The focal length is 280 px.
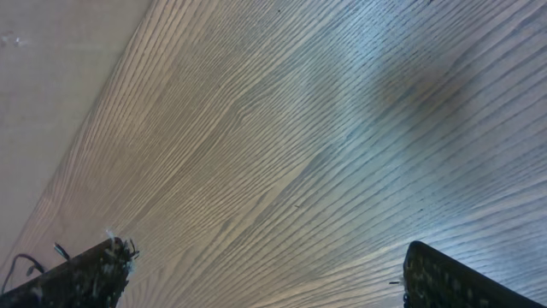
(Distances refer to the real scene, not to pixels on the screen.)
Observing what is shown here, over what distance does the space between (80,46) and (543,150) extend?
45.7 cm

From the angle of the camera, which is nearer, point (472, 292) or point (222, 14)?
point (472, 292)

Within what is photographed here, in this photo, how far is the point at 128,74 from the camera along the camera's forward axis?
367mm

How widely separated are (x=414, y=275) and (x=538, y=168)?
0.706ft

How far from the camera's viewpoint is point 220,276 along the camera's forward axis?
1.329ft

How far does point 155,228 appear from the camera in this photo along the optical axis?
1.424ft

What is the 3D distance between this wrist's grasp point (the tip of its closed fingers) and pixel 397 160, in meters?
0.207

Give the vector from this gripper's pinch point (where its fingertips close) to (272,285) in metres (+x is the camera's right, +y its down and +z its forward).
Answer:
(0.002, 0.142, 0.275)

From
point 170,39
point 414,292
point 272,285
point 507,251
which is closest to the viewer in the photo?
point 414,292

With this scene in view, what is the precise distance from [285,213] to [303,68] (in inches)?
6.49

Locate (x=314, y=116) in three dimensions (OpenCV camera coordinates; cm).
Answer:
(4.4, -3.6, 28.1)

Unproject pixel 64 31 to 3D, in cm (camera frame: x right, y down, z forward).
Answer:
(-21.3, -12.5, 28.3)

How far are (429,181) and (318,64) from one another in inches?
5.95

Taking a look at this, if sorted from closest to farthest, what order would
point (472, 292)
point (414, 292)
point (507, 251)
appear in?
point (472, 292) → point (414, 292) → point (507, 251)

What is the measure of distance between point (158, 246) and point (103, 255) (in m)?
0.409

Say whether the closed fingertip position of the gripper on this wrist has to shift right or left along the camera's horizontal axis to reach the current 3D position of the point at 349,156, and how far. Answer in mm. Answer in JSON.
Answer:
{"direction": "right", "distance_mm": 79}

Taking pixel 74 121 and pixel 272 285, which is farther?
pixel 74 121

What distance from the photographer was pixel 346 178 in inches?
11.29

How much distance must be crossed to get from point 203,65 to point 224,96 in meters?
0.042

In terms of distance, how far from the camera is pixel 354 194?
288mm

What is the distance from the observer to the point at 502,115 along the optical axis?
220mm

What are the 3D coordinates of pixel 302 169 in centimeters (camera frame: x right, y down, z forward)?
(3.5, 1.9, 30.4)

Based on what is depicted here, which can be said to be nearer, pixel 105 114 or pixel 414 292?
pixel 414 292

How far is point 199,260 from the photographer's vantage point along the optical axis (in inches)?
16.29

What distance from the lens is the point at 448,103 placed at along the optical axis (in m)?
0.232

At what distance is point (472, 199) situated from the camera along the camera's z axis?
9.66 inches

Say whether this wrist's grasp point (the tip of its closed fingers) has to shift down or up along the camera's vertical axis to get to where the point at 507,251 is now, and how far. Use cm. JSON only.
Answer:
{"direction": "down", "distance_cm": 5.3}
